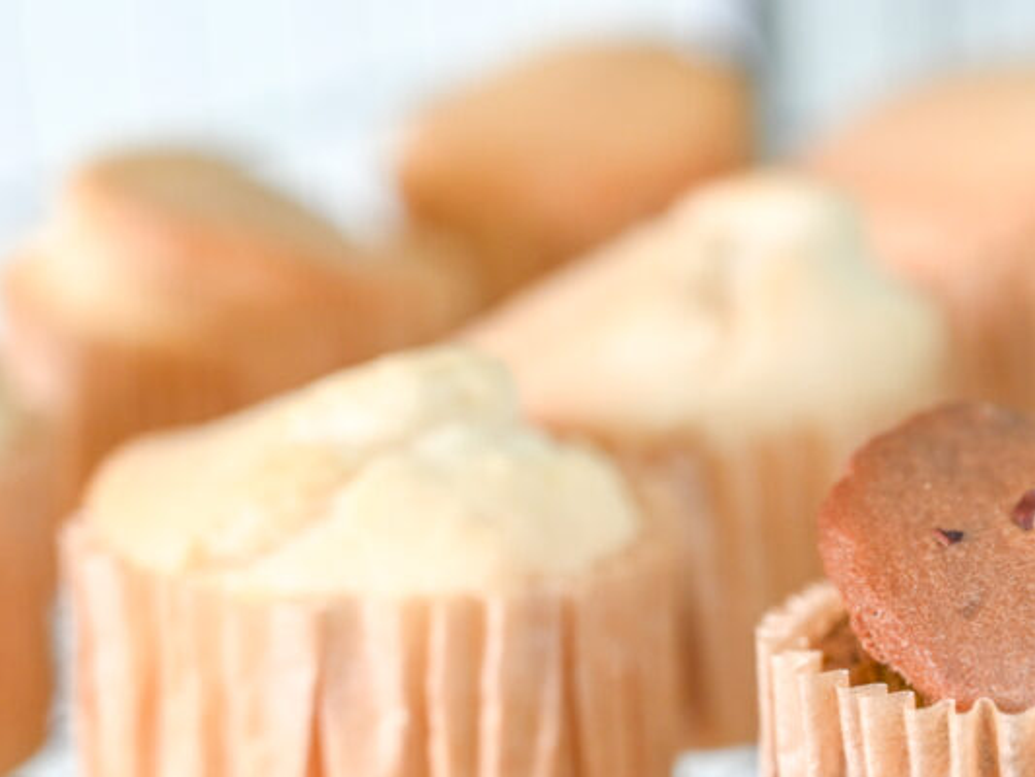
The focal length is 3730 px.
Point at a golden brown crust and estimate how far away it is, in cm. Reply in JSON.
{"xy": [569, 152], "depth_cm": 53.8}
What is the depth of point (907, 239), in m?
0.52
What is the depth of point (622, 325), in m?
0.45
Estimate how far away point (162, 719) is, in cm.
40.5
